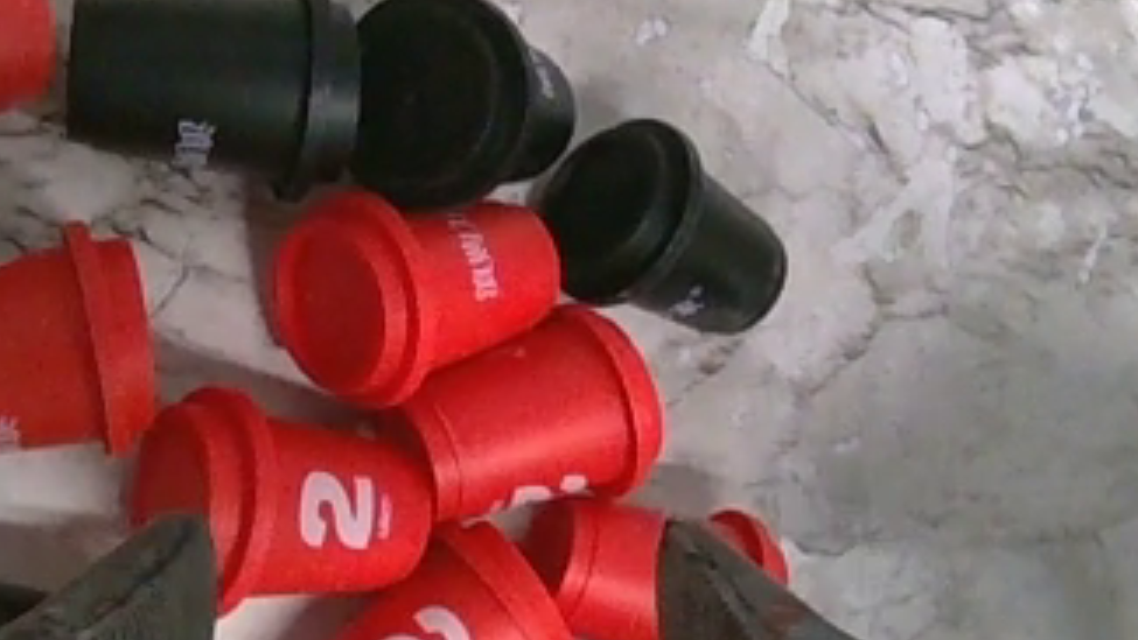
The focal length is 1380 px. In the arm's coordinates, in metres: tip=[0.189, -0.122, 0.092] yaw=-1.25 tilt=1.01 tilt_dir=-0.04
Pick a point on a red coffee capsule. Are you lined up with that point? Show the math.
Red coffee capsule: at (320, 512)
Spot straight below the gripper: (144, 504)
Error right in the picture ≈ 0.019 m
Error up in the picture ≈ -0.001 m
Picture right, in the arm's axes = (cos(yaw), sin(yaw)) = (cos(-1.25), sin(-1.25)) = (0.315, -0.949)
Picture up, in the arm's axes = (-sin(yaw), cos(yaw)) = (0.949, 0.315)
Move = error right × picture right + error up × picture up = 0.019 × (0.315, -0.949) + (-0.001) × (0.949, 0.315) = (0.005, -0.018) m
Goal = tip + move = (0.189, -0.122) + (0.005, -0.018) = (0.194, -0.140) m
Distance to move = √(0.005² + (-0.018)²) = 0.019 m
Lined up (within 0.02 m)? 0.019 < 0.02, so yes
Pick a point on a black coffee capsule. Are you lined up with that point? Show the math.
Black coffee capsule: at (646, 232)
Spot straight below the gripper: (144, 504)
Error right in the picture ≈ 0.081 m
Error up in the picture ≈ 0.047 m
Picture right, in the arm's axes = (cos(yaw), sin(yaw)) = (cos(-1.25), sin(-1.25)) = (0.315, -0.949)
Picture up, in the arm's axes = (-sin(yaw), cos(yaw)) = (0.949, 0.315)
Move = error right × picture right + error up × picture up = 0.081 × (0.315, -0.949) + 0.047 × (0.949, 0.315) = (0.070, -0.062) m
Goal = tip + move = (0.189, -0.122) + (0.070, -0.062) = (0.259, -0.184) m
Distance to move = √(0.070² + (-0.062)²) = 0.094 m
Lined up (within 0.02 m)? 0.094 ≥ 0.02, so no
